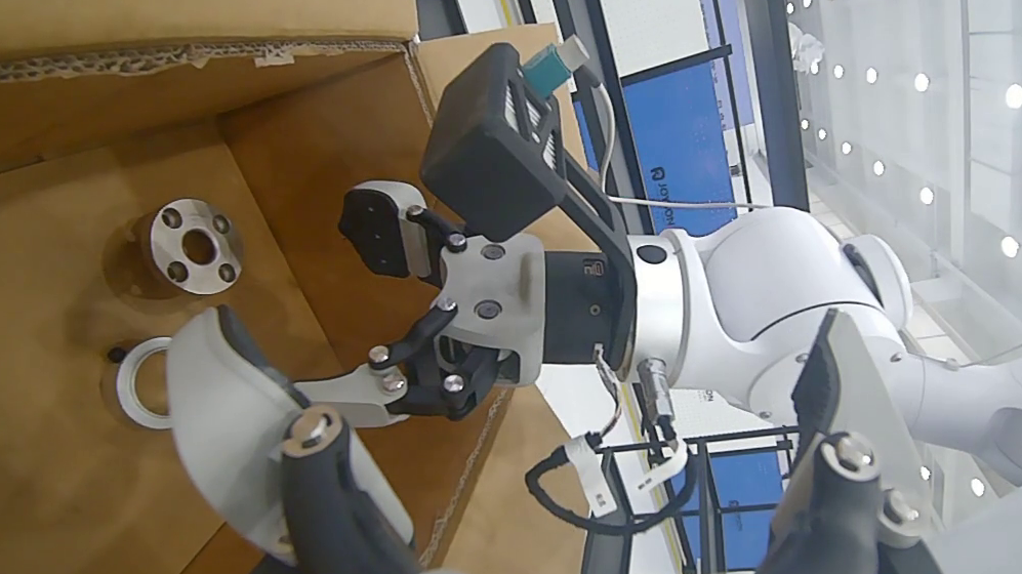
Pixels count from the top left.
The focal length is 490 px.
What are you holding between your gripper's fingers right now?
I'm not holding anything; my fingers are open with nothing gripped between them.
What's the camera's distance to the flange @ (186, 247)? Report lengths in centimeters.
The flange @ (186, 247) sits 27.1 cm from the camera.
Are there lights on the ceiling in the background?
Yes, there are many small round lights on the ceiling.
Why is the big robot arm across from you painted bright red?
It isn't red; it's white.
